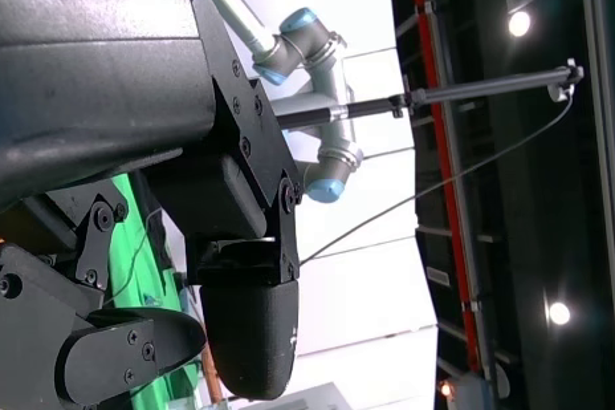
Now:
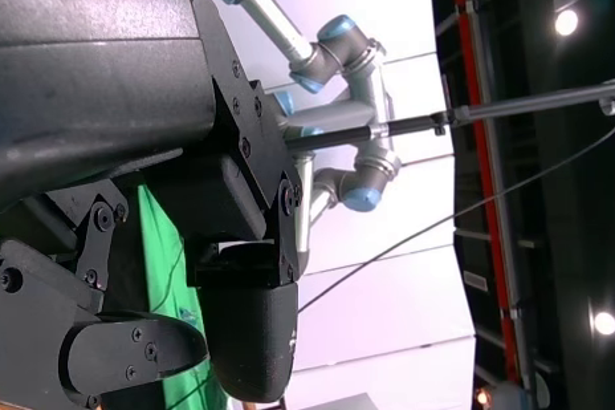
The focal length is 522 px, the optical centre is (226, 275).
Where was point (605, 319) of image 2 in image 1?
[559, 309]
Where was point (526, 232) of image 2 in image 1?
[485, 227]
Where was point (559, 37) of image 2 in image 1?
[513, 38]
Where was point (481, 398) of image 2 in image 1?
[445, 390]
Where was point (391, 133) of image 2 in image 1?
[351, 117]
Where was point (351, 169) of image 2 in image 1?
[315, 160]
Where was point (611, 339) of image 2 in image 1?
[565, 329]
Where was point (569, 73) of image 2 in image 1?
[522, 72]
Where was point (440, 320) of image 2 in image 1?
[403, 310]
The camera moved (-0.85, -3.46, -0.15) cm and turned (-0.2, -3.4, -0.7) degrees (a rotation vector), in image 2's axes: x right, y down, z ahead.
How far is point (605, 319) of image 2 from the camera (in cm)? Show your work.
Same point in image 1: (559, 309)
Lens distortion: small
With the camera's turn undone = (559, 309) rotated by (0.2, 3.4, 0.7) degrees = (604, 313)
Parallax in y = 313 − 319 = -6 px, too small to triangulate
Depth by eye ≈ 299.5 cm
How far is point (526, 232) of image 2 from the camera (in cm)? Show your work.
Same point in image 1: (485, 227)
Lens distortion: small
With the camera's turn undone = (485, 227) rotated by (0.2, 3.4, 0.7) degrees = (526, 227)
Parallax in y = 227 − 232 = -5 px, too small to triangulate
Depth by eye ≈ 357.1 cm
